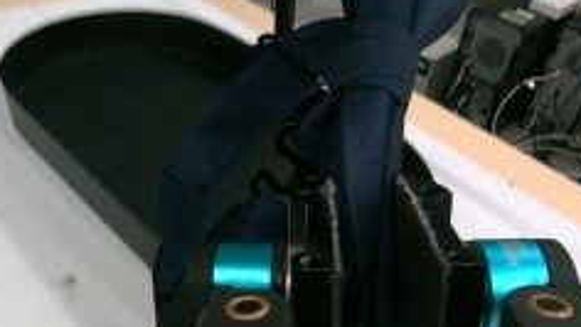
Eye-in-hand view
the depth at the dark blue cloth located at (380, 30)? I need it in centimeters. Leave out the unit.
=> 9.1
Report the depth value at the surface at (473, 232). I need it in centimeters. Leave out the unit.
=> 29.5
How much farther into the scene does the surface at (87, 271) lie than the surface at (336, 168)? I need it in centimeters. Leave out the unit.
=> 15.9
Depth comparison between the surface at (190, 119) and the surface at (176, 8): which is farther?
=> surface at (176, 8)
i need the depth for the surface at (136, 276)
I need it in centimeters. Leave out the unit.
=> 24.9
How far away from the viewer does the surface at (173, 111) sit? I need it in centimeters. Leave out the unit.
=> 36.1
